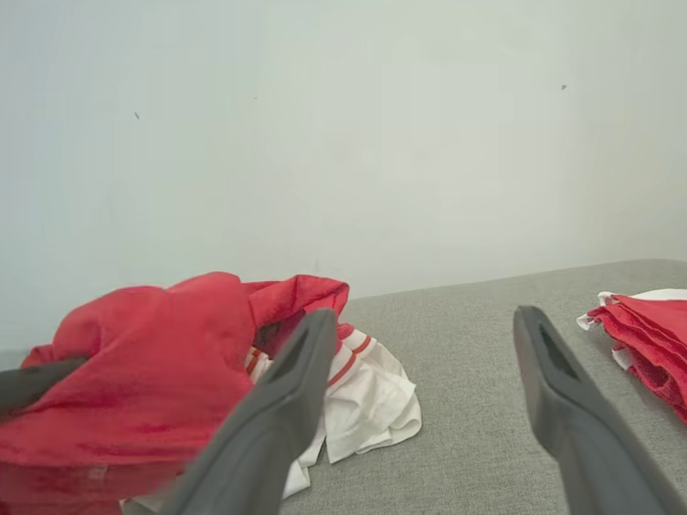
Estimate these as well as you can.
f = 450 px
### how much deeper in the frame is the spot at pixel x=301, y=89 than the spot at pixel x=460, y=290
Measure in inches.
5.8 inches

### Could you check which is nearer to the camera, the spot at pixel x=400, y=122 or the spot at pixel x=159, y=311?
The spot at pixel x=159, y=311

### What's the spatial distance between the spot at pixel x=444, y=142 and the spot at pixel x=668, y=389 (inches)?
18.0 inches

